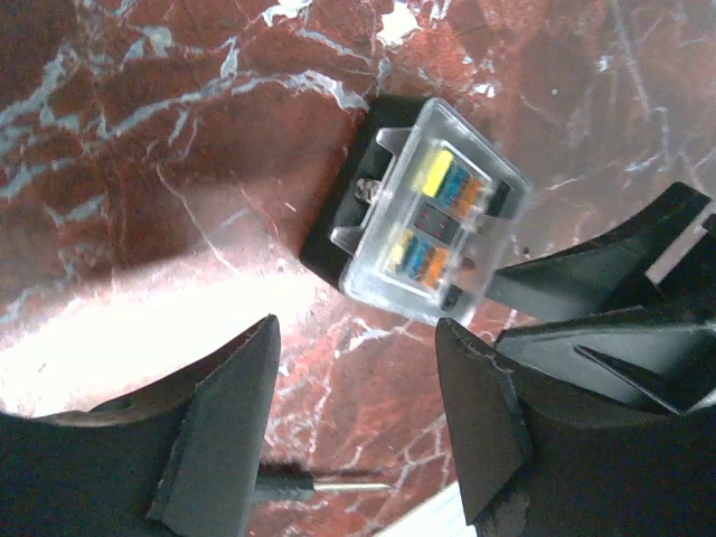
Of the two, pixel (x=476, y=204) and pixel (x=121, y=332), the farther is pixel (x=476, y=204).
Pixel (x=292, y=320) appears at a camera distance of 20.3 cm.
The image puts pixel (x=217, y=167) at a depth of 16.0 cm.
